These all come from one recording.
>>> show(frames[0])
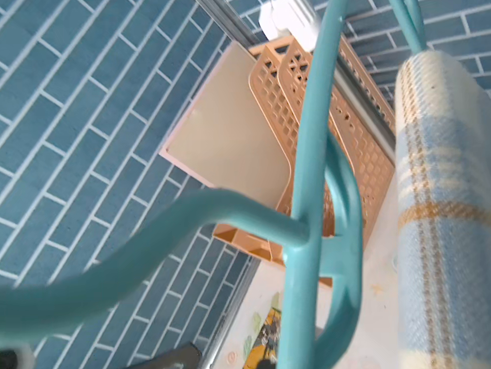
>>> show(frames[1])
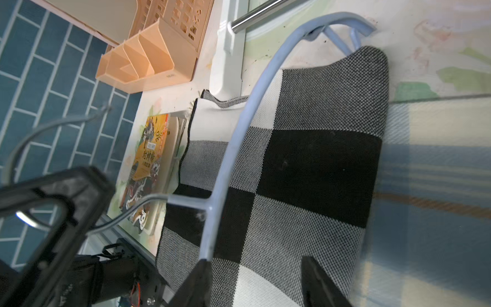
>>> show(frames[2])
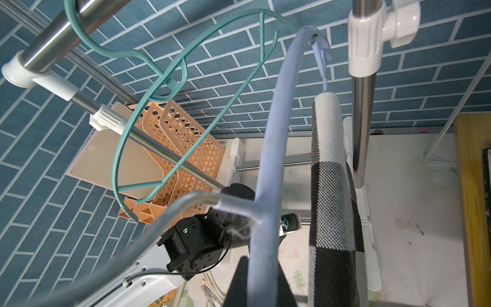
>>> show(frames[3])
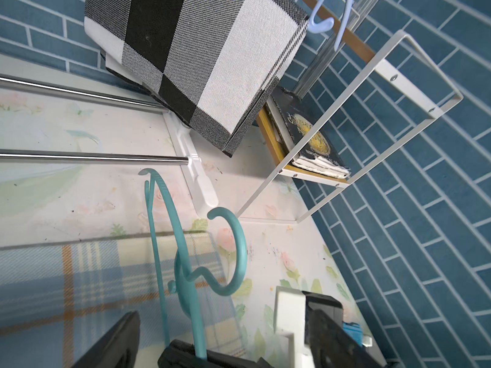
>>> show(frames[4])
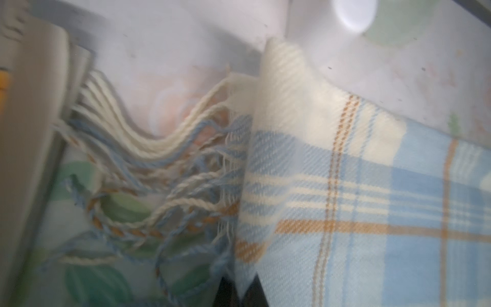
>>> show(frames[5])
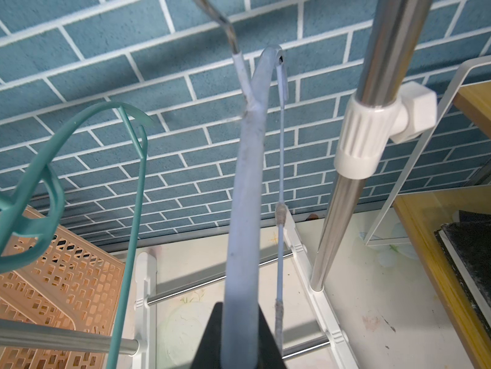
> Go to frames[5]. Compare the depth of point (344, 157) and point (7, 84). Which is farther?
It's point (7, 84).
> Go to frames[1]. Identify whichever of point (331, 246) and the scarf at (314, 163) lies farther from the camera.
I'd go with the scarf at (314, 163).
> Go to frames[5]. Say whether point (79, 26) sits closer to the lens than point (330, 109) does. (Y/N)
Y
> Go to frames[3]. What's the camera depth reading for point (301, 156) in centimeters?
About 35.4 cm from the camera.
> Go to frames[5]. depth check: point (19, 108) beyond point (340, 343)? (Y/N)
N
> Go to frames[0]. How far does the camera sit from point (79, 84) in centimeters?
Approximately 59.4 cm.
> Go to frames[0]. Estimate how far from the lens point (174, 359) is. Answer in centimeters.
Roughly 26.9 cm from the viewpoint.
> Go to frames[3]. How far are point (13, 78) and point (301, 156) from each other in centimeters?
approx 51.3 cm
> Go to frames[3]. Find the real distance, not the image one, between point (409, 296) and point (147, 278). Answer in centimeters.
Close to 55.8 cm.
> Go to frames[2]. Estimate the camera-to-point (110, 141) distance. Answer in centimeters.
Point (110, 141) sits about 58.5 cm away.
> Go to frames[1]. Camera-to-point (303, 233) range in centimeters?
18.5 cm, roughly.
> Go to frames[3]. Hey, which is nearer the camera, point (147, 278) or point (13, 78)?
Point (147, 278).
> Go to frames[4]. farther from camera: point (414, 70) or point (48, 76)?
Point (414, 70) is deeper.
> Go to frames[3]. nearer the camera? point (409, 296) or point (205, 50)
Point (205, 50) sits closer.
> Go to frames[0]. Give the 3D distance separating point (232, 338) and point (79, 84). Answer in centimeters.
The distance is about 52.4 cm.
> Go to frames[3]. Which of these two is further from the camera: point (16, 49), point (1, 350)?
It's point (16, 49).
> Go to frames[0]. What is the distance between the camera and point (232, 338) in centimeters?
It's about 70.2 cm away.
